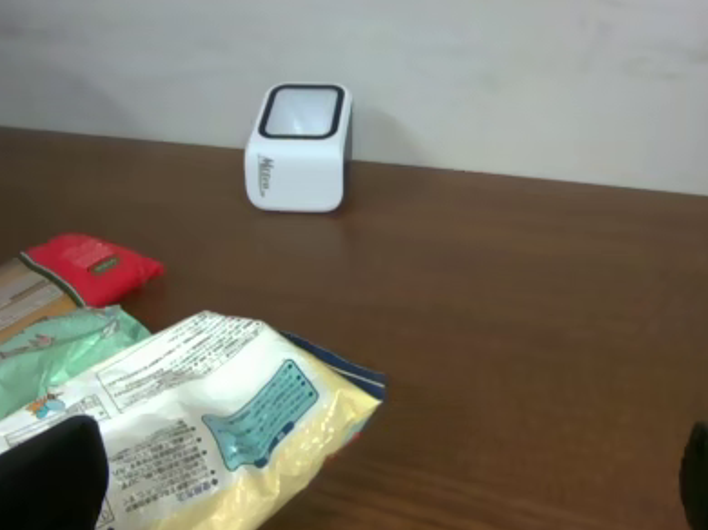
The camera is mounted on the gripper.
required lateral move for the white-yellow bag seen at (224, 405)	left
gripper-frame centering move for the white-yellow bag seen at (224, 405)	8.5 cm to the left and 13.0 cm down
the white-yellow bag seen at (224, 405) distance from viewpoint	29.5 cm
